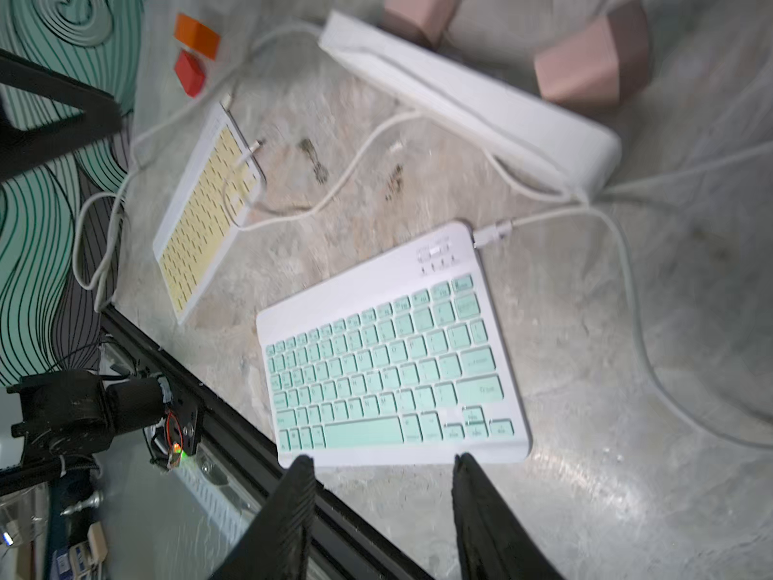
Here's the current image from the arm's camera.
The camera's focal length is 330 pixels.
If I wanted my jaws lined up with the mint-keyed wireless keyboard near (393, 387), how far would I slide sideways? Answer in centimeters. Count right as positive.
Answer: 1.0
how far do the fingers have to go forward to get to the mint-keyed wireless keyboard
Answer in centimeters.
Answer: 13.2
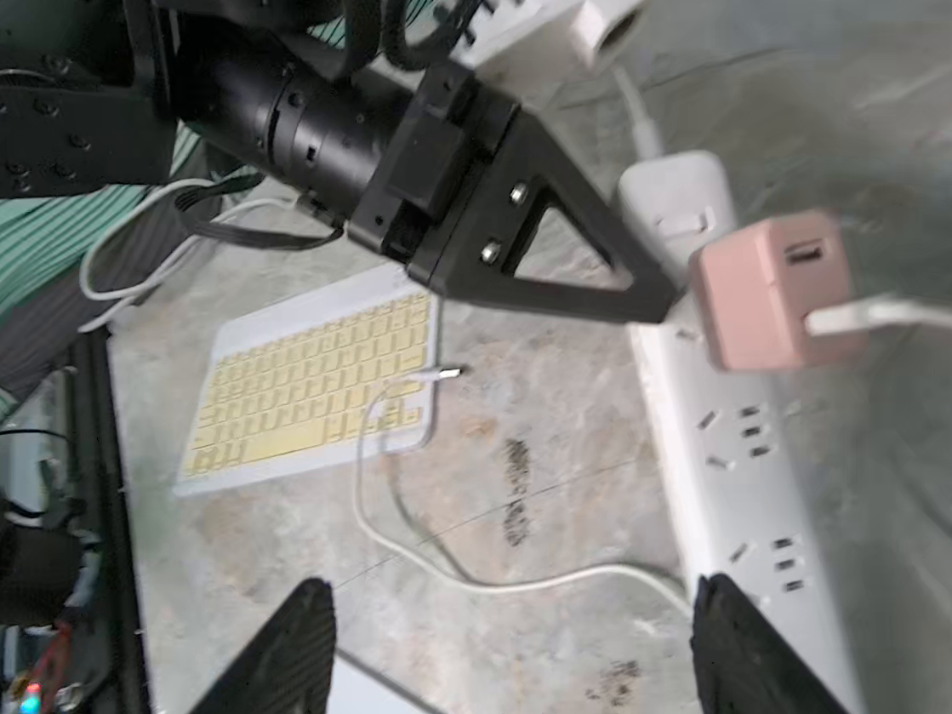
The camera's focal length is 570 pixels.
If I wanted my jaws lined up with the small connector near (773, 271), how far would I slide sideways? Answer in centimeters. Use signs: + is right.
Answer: 8.3
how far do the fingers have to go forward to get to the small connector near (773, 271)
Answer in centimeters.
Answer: 9.9
